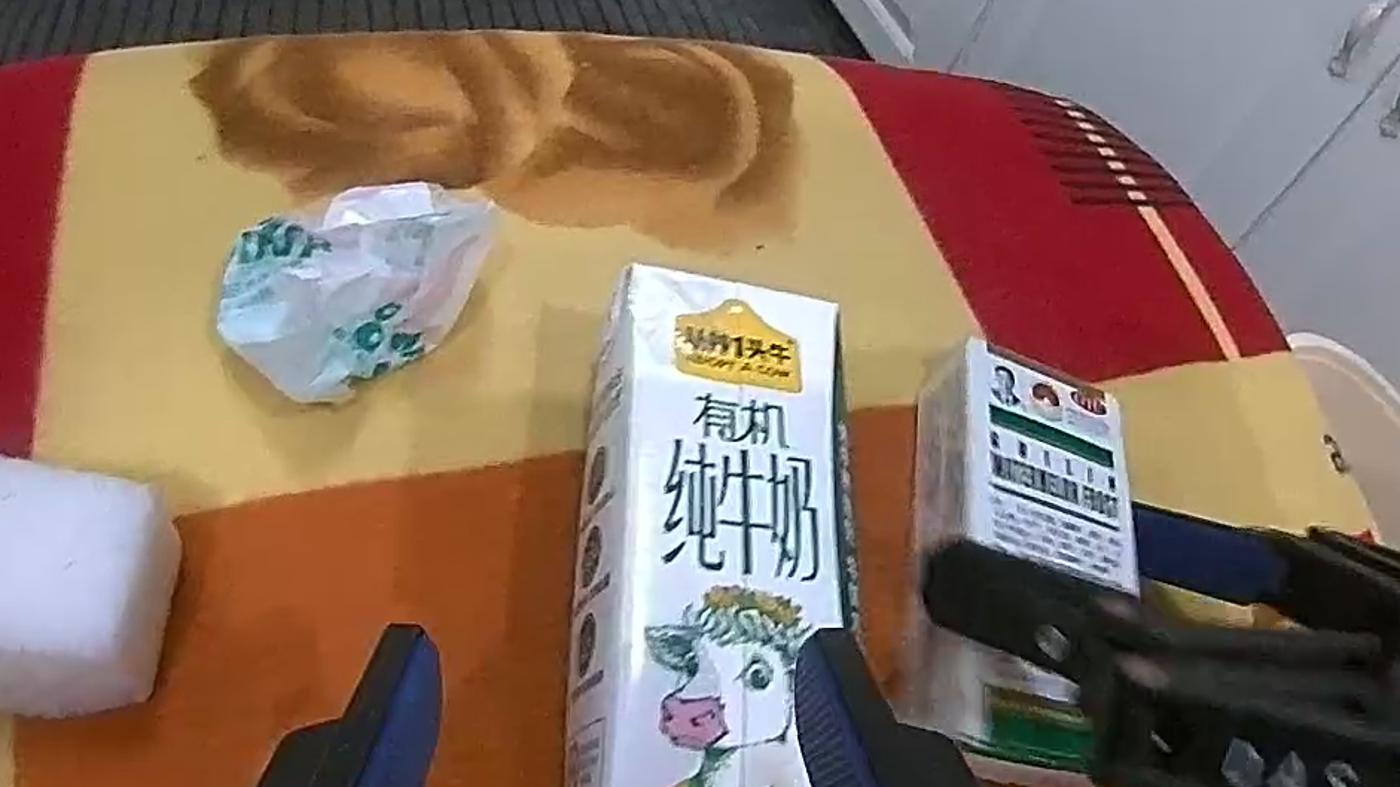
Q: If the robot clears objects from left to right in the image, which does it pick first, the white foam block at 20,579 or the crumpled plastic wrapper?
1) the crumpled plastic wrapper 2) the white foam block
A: 2
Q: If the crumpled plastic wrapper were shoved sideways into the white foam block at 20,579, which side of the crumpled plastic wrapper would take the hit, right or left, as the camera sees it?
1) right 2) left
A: 2
